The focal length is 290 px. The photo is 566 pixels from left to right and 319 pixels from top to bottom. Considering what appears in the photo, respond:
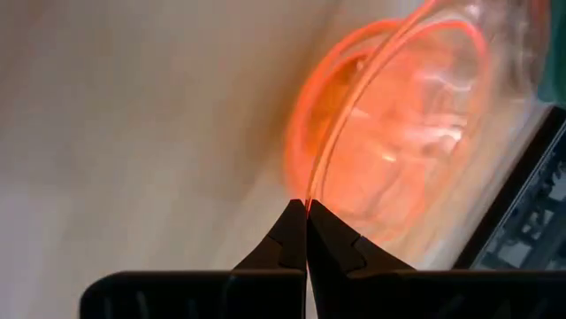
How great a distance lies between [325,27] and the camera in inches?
6.94

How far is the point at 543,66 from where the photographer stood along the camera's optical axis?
0.28 meters

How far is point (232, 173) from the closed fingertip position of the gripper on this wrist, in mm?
88

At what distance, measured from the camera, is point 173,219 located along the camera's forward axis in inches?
7.00

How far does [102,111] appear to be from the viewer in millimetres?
137

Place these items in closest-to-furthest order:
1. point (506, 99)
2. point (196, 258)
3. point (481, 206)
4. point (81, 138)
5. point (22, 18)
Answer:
1. point (22, 18)
2. point (81, 138)
3. point (196, 258)
4. point (506, 99)
5. point (481, 206)

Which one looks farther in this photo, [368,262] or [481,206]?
[481,206]

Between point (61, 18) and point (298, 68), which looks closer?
point (61, 18)

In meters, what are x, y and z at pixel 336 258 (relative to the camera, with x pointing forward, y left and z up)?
(0.067, -0.013, -0.023)

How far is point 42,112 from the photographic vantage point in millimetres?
126

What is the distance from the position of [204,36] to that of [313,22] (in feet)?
0.22

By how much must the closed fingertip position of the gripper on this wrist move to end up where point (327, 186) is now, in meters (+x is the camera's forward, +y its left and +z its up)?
(0.101, -0.023, 0.001)

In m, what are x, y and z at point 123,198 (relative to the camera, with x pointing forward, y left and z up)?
(0.158, 0.087, -0.020)

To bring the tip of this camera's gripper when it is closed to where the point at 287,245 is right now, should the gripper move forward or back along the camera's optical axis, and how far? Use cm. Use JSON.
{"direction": "back", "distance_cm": 4.0}

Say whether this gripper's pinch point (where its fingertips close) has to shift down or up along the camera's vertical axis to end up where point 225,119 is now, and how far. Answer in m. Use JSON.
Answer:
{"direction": "up", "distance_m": 0.043}

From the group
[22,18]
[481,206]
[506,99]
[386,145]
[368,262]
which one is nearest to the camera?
[368,262]

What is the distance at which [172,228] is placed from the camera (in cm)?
18.0

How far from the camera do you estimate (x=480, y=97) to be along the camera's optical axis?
11.13 inches

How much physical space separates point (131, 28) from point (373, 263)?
140 millimetres

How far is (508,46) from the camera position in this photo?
0.28 metres

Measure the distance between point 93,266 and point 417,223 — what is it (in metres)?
0.30

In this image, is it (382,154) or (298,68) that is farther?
(382,154)

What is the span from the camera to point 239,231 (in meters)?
0.21

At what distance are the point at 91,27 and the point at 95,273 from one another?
133 mm

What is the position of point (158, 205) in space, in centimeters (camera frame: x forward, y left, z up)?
(16.9, 7.2, -2.6)

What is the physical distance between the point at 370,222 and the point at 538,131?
32.0 cm

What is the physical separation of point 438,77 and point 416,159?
7.0 centimetres
